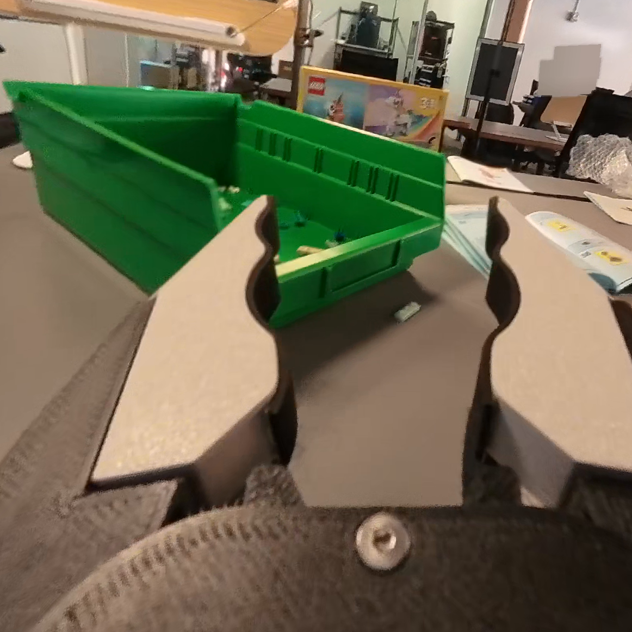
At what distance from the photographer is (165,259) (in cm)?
26.4

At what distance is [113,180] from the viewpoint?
0.898ft

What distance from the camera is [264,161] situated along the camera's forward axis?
467mm

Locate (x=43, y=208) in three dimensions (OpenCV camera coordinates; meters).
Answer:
(-0.223, -0.098, 0.400)

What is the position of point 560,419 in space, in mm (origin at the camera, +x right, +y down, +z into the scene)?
(38, 15, 66)

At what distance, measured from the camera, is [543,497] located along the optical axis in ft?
0.227

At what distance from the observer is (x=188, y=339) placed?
3.47 inches

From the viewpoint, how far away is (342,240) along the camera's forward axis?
408mm

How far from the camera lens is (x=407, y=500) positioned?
0.192 m

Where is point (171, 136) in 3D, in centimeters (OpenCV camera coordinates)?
(-14.3, -18.8, 44.9)

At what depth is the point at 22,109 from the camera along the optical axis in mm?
348

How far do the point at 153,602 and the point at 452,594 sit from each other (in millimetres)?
31

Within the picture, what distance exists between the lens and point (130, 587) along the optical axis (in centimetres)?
5.6
